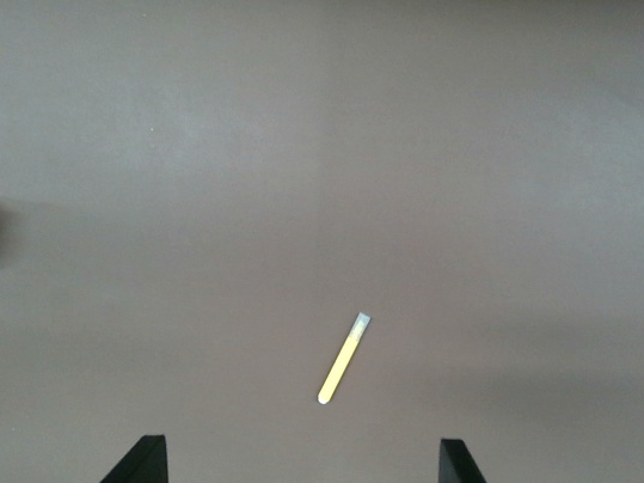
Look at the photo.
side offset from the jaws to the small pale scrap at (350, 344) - 3.0cm right.
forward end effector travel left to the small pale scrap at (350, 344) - 43.2cm.
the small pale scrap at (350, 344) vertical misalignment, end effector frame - 7.4cm down.
